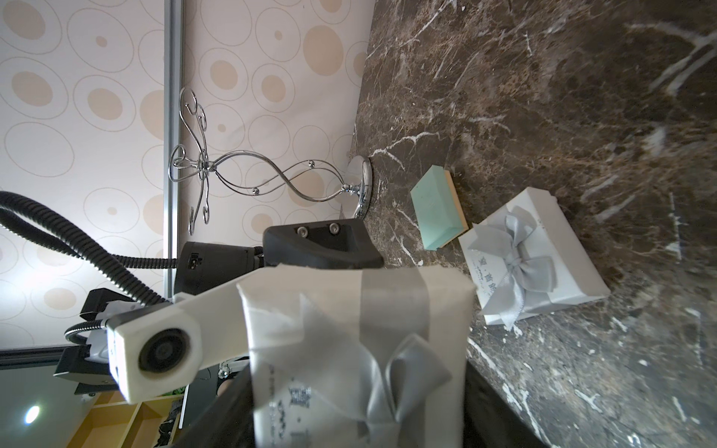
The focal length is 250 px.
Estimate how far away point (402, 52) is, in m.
0.448
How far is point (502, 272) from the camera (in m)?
0.190
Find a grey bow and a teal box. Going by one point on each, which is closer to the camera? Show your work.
Grey bow: pixel (374, 394), depth ≈ 7.1 cm
Teal box: pixel (437, 206), depth ≈ 28.2 cm
Depths: 7.1 < 28.2
Answer: grey bow
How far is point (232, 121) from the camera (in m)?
0.624
